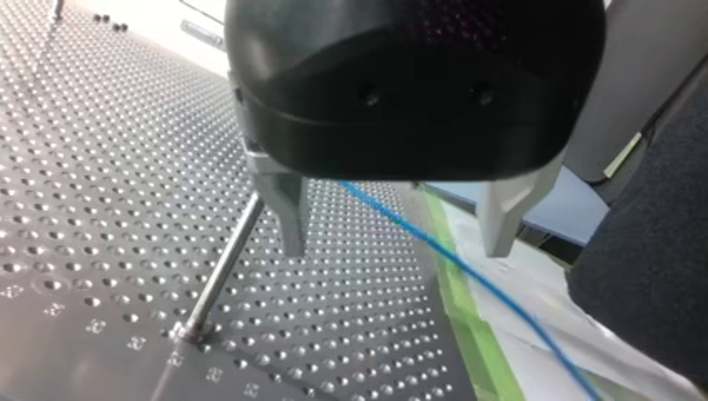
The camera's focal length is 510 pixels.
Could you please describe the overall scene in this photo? A black gripper with two pale grey fingers hangs over a metal surface covered in a grid of holes, with a metal post standing on it. A thin blue strand runs from between the fingers towards the lower right. Green tape and a white sheet-like surface lie along the edge, with dark grey shapes at the right.
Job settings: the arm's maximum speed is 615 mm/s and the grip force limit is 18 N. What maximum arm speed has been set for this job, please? 615 mm/s
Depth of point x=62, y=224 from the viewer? Maybe 0.294m.
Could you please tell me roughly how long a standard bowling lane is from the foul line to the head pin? About 18.3 metres (60 feet)
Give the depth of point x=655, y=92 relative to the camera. I'd say 1.228m.
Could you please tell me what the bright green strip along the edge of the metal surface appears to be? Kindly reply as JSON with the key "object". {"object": "green tape"}
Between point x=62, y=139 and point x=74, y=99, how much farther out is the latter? By about 0.071m.
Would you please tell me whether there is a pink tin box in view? No, there is no pink tin box in view.
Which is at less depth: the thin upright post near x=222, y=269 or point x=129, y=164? The thin upright post near x=222, y=269, I think.
